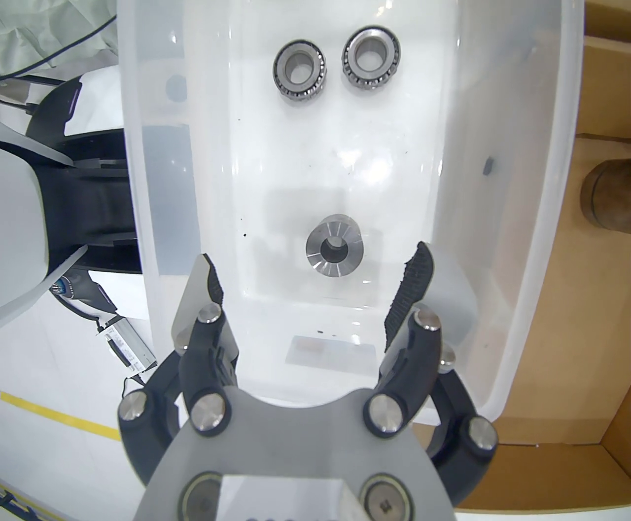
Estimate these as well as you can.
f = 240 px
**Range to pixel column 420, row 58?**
Roughly 15.8 centimetres.

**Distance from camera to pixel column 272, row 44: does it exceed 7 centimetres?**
Yes.

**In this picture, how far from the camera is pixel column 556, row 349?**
Roughly 18.1 centimetres.

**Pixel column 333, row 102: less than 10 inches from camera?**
Yes.

